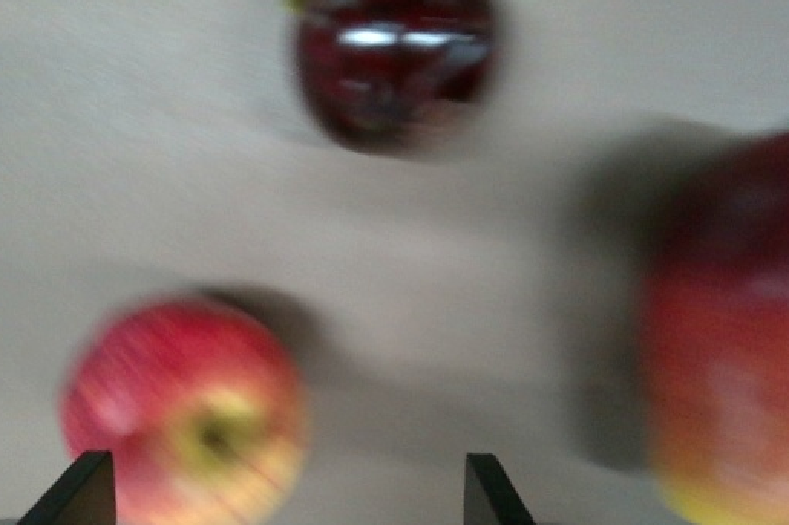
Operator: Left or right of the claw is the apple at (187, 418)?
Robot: That's left.
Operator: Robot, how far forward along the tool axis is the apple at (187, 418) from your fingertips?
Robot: 0.015 metres along the approach axis.
